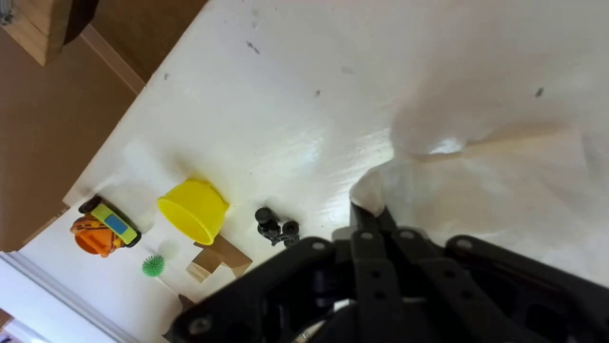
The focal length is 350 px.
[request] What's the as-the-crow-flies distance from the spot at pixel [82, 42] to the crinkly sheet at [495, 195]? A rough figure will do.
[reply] Roughly 212cm.
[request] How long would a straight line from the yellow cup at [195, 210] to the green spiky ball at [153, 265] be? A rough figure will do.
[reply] That's roughly 42cm.
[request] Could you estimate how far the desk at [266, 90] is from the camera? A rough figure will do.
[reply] Its depth is about 19cm.
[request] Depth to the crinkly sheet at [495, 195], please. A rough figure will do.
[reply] Roughly 16cm.
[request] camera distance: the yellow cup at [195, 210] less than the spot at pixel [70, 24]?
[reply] yes
